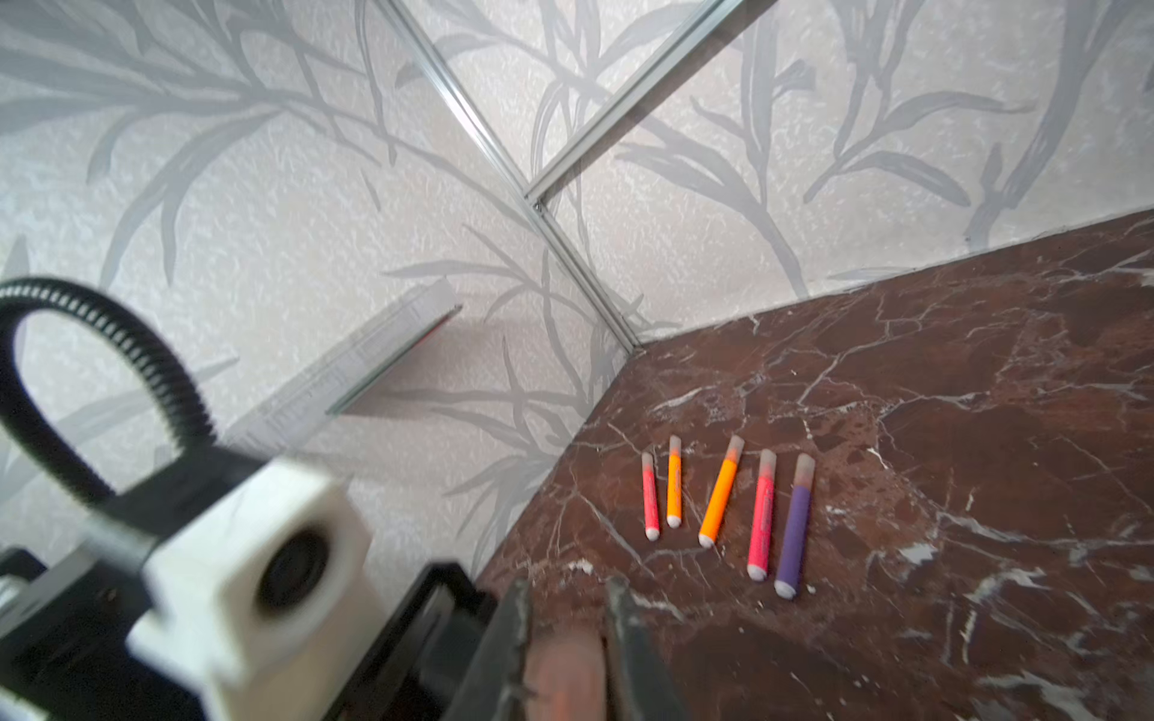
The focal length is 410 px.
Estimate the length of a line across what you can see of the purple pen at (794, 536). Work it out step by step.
Actual size ≈ 13.3 cm
Endpoints: (784, 598), (809, 456)
Size in the image = √((809 - 784)² + (598 - 456)²) = 144 px
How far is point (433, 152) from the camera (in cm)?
78.0
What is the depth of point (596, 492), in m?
0.616
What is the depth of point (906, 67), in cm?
43.8
